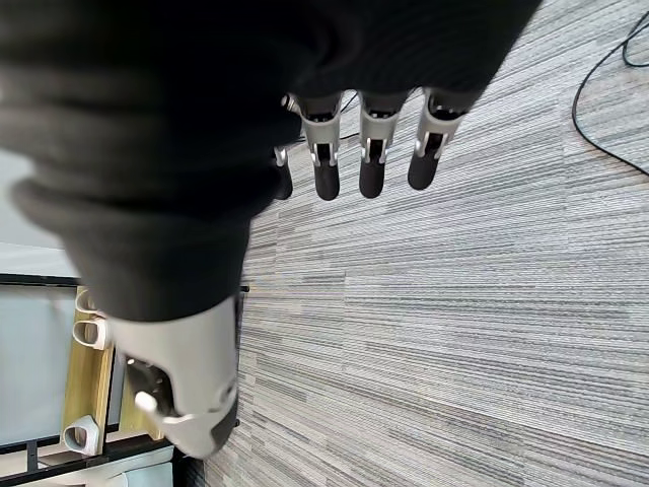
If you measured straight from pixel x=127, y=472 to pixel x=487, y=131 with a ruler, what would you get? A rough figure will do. 1603 mm
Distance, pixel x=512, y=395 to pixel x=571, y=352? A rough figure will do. 123 mm
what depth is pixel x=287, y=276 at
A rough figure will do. 1111 mm
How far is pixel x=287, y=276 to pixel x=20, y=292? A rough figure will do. 892 mm
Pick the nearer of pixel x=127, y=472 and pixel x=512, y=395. Pixel x=512, y=395
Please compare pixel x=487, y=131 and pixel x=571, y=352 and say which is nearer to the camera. Pixel x=571, y=352
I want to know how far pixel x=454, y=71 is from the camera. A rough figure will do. 66 mm
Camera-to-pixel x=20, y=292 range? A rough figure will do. 1057 mm
